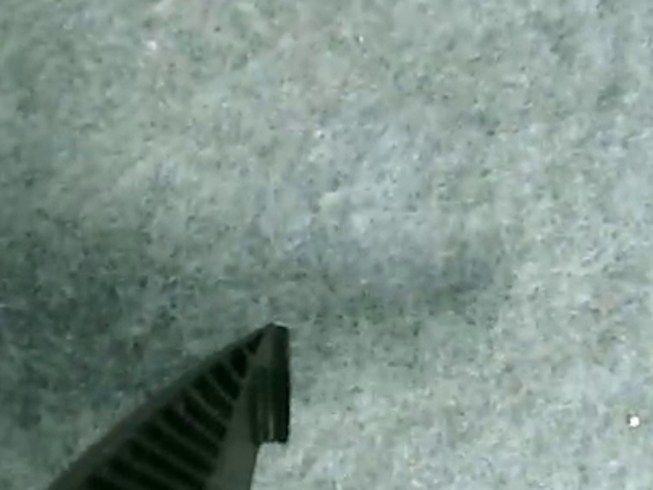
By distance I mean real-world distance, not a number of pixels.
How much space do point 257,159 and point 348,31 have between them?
0.035 m

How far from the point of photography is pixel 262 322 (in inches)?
6.24

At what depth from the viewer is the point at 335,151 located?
0.160m

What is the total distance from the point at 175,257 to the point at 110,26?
0.054 m

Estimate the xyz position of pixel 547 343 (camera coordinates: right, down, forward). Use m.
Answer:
(0.047, 0.021, 0.156)

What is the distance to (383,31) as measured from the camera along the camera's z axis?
0.161 meters

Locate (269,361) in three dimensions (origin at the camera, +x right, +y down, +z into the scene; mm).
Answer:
(-9, 18, 117)

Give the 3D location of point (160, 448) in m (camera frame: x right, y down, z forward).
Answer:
(-0.022, 0.026, 0.097)

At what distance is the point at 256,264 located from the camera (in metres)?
0.159

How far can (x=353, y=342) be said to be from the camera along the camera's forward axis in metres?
0.158

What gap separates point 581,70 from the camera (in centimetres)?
15.8

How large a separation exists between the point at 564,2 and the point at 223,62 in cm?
7.7

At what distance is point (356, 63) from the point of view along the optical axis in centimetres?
16.1

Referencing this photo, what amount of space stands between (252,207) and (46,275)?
0.155 ft

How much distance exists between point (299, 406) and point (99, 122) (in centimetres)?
7.6

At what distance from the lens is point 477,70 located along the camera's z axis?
15.9 cm

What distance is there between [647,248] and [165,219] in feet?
0.343

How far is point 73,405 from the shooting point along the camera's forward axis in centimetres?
16.0
